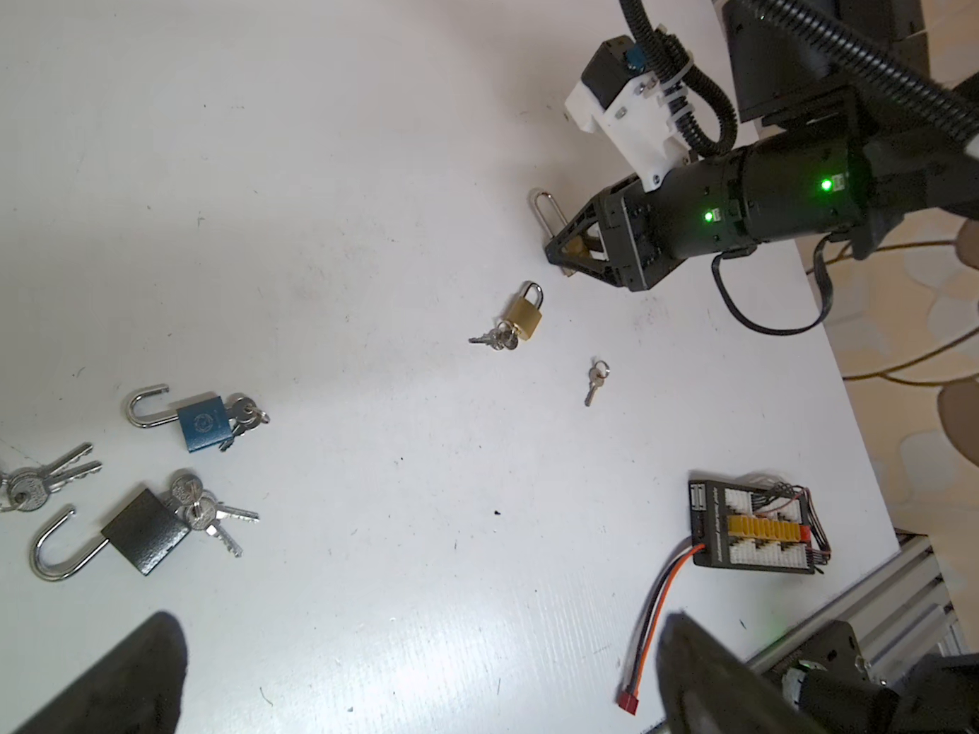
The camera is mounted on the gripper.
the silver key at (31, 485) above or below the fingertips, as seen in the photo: Above
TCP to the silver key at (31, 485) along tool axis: 129 mm
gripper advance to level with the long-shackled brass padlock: 294 mm
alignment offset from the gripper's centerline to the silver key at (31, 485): Left 195 mm, down 66 mm
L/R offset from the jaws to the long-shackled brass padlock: Right 86 mm
